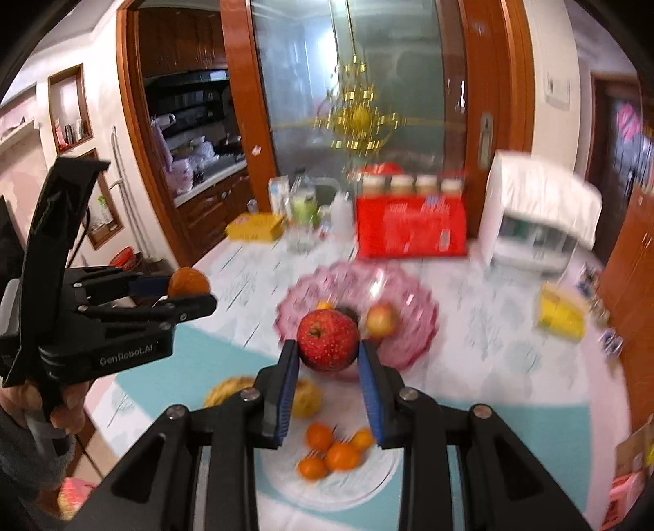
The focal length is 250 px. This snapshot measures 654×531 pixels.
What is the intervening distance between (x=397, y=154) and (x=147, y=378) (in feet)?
2.781

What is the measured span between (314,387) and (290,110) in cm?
75.9

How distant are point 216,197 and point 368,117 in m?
1.347

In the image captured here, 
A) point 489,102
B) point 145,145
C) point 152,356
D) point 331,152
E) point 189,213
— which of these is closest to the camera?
point 152,356

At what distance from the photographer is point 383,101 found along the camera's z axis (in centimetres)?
53.9

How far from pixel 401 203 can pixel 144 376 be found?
699 millimetres

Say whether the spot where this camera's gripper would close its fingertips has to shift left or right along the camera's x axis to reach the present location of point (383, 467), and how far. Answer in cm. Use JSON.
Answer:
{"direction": "right", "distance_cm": 7.5}

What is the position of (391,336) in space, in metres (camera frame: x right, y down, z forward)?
(0.114, 0.099, 0.429)

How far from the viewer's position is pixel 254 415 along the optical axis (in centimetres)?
7.3

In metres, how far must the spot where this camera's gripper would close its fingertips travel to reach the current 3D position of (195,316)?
0.103

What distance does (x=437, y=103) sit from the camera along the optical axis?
496 mm

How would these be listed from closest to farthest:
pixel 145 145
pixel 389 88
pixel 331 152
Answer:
pixel 389 88 → pixel 331 152 → pixel 145 145

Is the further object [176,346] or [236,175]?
[236,175]

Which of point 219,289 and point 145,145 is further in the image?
point 145,145

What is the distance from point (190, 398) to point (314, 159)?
0.740 meters

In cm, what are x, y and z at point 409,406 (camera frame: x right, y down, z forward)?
(2.7, 4.1, 7.1)

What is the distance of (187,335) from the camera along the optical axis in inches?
19.12

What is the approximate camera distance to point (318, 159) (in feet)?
2.405

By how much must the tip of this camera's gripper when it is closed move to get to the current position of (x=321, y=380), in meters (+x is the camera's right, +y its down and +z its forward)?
(-0.012, 0.128, 0.263)

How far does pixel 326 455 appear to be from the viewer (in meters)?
0.271

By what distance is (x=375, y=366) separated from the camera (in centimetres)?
9.6

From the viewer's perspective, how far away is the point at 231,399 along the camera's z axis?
74 mm

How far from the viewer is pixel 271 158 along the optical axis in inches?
29.68

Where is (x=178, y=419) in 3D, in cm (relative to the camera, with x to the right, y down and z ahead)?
(-4.8, 4.5, 6.1)

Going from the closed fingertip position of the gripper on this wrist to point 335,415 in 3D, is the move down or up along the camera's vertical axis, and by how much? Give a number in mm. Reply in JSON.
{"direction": "down", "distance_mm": 168}

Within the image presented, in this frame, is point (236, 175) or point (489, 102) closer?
point (489, 102)

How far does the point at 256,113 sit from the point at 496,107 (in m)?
0.711
